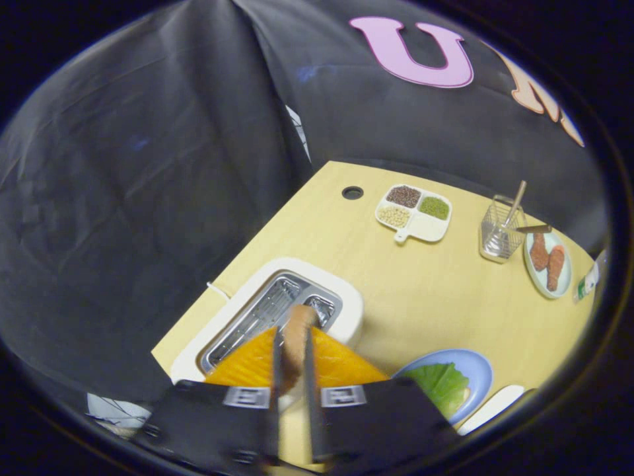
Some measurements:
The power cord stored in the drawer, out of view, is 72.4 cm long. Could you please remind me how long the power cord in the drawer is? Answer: The power cord in the drawer is 72.4 cm long.
Can you tell if the greens at x=439, y=383 is closer to the camera than the toaster at x=353, y=311? Answer: nope
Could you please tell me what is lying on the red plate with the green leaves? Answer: The plate holding the green leaves is actually blue, and I can only make out the leaves on it.
Tell me the distance from the viewpoint to point x=428, y=318. Answer: 288 mm
Work out which of the white divided dish at x=429, y=228 and the table at x=429, y=290 is closer to the camera. Answer: the table
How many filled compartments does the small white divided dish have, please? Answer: Three filled compartments.
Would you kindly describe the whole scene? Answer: A gripper with orange and black fingers holds a brownish item above a white appliance on a light wood table. Around it are several dishes of food and a wire holder with utensils. Dark fabric hangs behind the table, with large decorative letters on it.
depth check: point x=319, y=160 vs point x=211, y=312, which is farther Answer: point x=319, y=160
